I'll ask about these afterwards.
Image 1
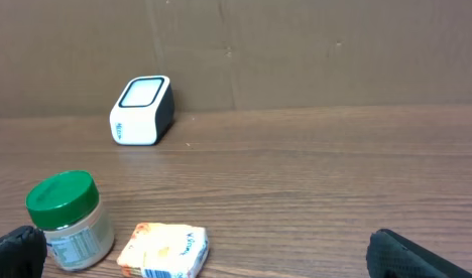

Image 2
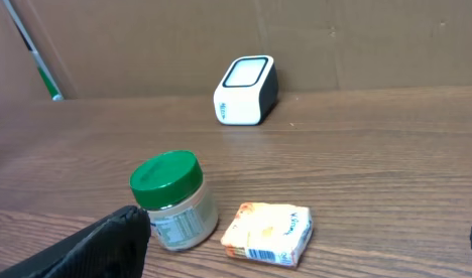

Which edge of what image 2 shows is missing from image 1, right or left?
left
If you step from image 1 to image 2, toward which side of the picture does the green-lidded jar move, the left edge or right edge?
right edge
